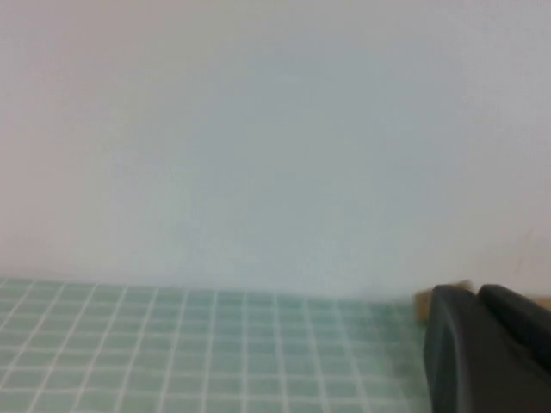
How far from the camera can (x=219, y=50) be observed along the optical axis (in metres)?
0.644

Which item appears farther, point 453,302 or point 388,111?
point 388,111

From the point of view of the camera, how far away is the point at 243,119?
67.9 centimetres

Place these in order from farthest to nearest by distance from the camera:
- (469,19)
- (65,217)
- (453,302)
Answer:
(65,217) → (469,19) → (453,302)

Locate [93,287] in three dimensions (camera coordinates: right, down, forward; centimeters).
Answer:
(-27.3, 11.4, 80.0)

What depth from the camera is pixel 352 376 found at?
0.640 meters

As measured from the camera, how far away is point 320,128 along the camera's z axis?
0.681 m

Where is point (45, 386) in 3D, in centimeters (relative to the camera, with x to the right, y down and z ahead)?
(-26.0, 19.9, 60.0)

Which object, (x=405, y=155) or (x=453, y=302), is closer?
(x=453, y=302)

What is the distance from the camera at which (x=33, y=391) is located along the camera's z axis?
0.592 m

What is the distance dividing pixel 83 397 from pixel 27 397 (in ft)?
0.200

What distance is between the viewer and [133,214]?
2.449 ft

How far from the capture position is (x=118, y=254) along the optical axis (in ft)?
2.548

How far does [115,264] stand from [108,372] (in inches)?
7.82

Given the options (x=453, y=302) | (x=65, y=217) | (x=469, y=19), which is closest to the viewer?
(x=453, y=302)

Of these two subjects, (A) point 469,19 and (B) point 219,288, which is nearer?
(A) point 469,19

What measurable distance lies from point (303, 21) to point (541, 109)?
0.320m

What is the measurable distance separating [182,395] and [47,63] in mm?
440

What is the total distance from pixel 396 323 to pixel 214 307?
10.39 inches

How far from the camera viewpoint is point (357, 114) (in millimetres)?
672

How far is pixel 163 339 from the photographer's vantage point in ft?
2.266

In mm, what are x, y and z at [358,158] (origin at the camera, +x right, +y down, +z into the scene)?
(116, -74, 698)

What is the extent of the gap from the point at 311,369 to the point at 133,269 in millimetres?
314
